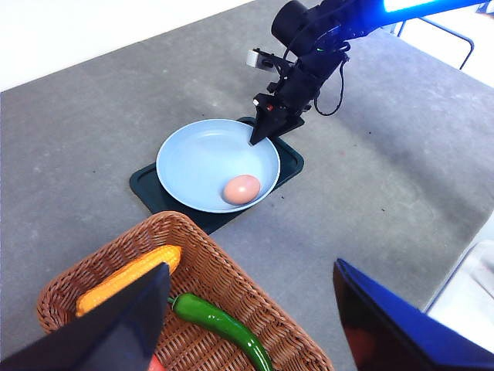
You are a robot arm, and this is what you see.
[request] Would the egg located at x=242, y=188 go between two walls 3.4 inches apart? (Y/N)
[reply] Y.
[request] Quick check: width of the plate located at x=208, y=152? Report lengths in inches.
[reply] Close to 8.0 inches.
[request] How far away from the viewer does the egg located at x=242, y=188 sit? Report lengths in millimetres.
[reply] The camera is 532 millimetres from the egg located at x=242, y=188.
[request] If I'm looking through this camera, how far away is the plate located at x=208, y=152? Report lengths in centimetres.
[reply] I'd say 62.6 centimetres.
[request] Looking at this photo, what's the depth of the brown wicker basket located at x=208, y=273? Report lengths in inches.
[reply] 17.9 inches, roughly.
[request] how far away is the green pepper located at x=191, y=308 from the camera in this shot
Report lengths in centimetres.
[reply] The depth is 41.2 centimetres.
